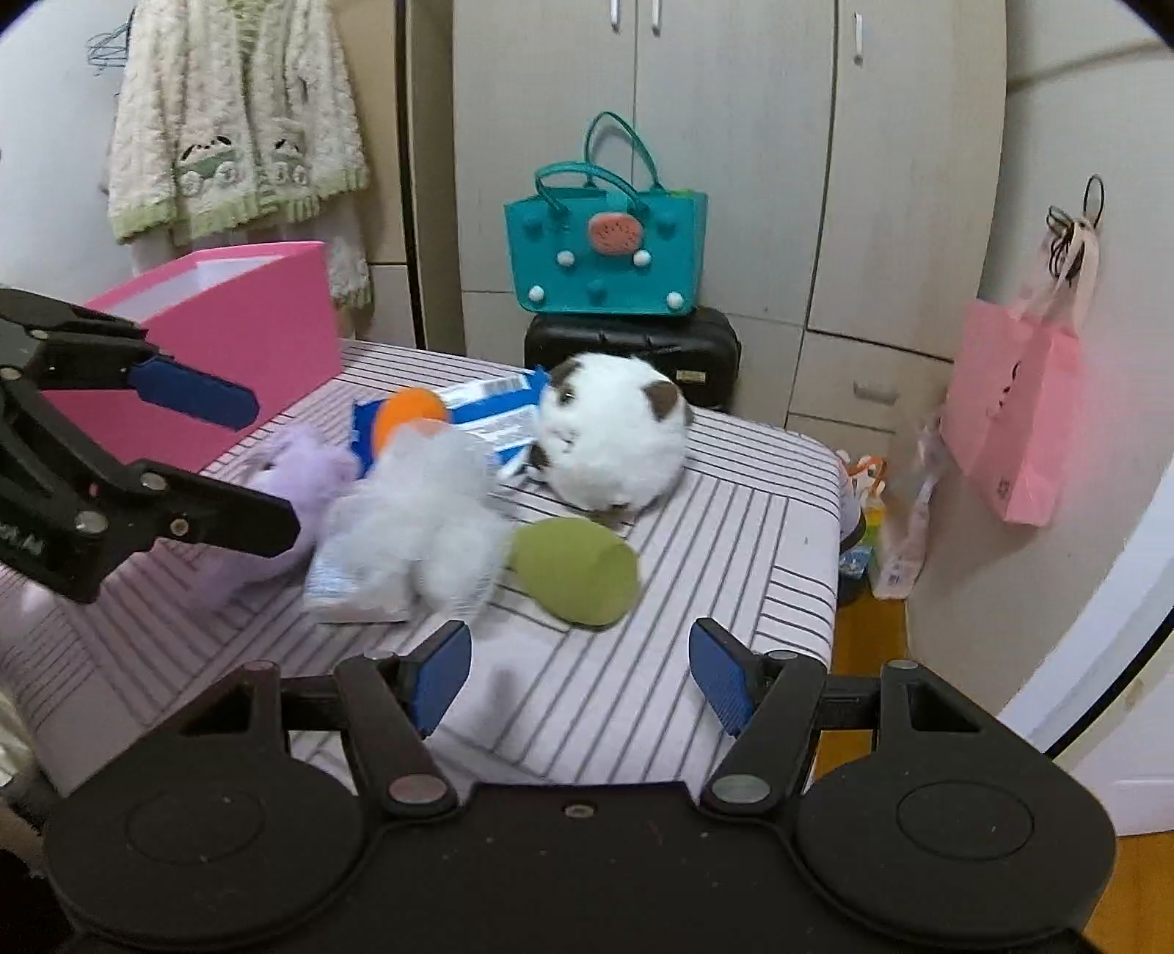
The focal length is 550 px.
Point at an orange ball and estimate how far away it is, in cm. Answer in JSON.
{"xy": [413, 402], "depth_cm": 25.9}
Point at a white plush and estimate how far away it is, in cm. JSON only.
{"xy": [613, 422], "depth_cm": 22.7}
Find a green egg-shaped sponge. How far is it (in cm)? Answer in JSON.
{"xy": [572, 564], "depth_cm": 19.6}
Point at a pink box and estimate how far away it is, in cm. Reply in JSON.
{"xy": [246, 316], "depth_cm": 28.9}
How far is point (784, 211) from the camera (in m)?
0.806
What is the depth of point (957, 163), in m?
0.642
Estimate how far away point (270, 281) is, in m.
0.297
